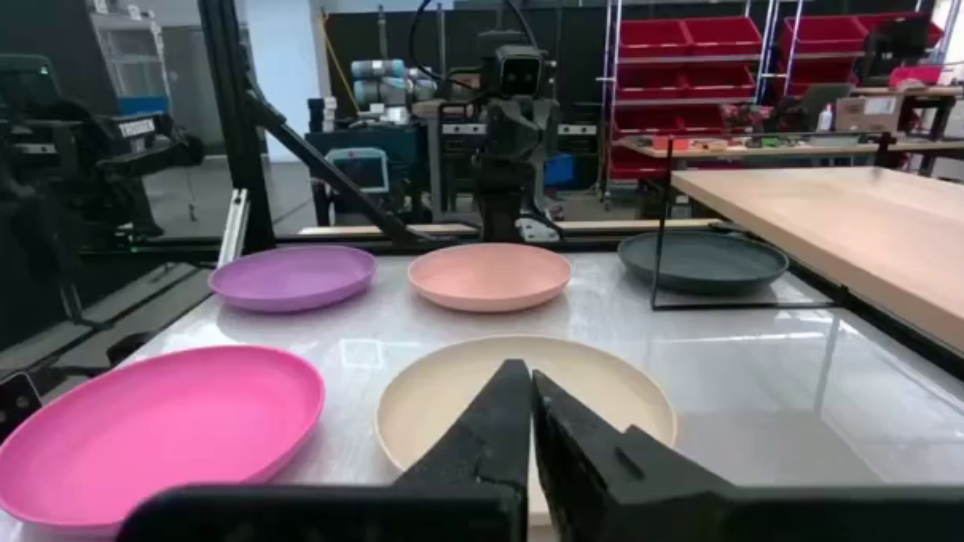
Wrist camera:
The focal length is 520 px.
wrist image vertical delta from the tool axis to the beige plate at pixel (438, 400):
16.7 centimeters down
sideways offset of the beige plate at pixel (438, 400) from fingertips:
3.6 centimeters left
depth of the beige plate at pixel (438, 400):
40.2 centimeters
